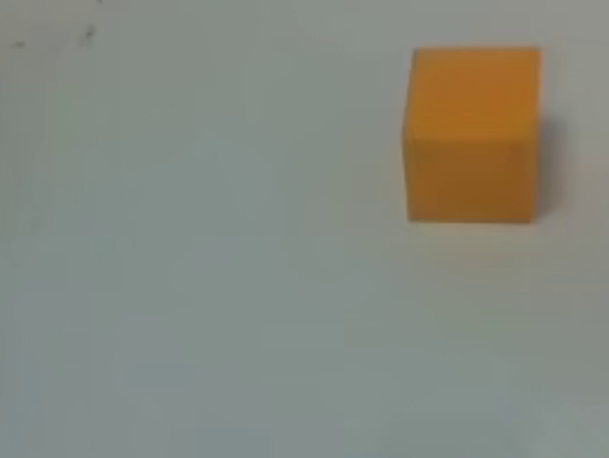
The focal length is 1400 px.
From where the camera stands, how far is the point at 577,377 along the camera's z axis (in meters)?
0.428

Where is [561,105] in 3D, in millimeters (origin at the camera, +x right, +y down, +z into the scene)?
(89, -42, 507)

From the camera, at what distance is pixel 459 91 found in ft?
1.493

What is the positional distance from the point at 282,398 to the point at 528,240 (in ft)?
0.323

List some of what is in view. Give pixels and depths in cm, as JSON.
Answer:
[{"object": "orange cube", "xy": [473, 133], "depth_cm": 44.3}]

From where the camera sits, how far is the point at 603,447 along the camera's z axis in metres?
0.411

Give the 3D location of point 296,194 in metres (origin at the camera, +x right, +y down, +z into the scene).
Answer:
(-0.003, -0.012, 0.495)

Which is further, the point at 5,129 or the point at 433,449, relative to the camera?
the point at 5,129

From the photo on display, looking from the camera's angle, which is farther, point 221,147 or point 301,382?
point 221,147

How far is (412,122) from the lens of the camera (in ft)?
1.475

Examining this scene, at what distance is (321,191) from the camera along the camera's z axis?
0.493 metres

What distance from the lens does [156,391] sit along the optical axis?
0.444 meters

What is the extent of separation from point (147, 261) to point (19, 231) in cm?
5.2

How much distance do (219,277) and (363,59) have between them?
0.113m

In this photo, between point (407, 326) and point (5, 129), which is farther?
point (5, 129)

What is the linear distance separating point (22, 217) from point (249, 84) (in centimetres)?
10.0

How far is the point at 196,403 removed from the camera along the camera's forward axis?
1.439 feet

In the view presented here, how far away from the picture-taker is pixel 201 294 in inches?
18.47
